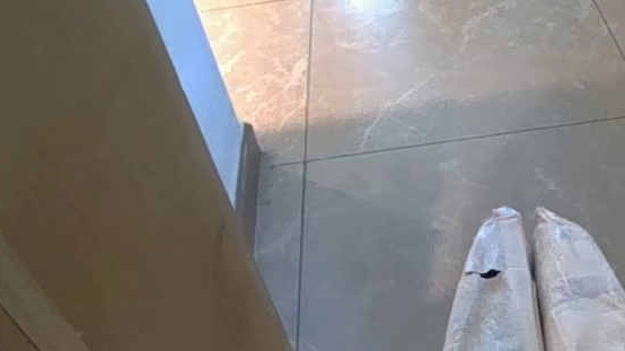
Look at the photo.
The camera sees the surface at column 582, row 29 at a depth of 56.8 inches.
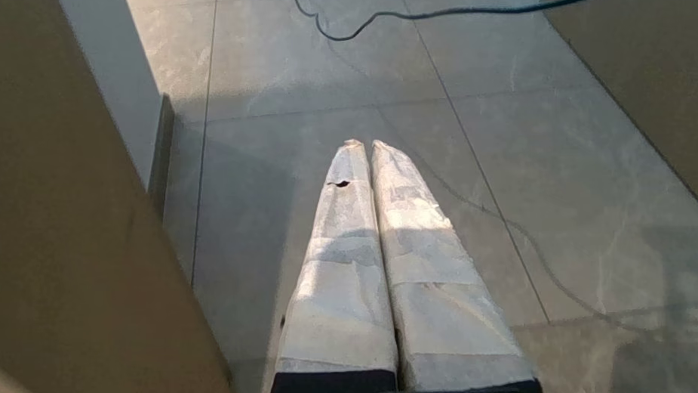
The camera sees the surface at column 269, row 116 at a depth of 46.6 inches.
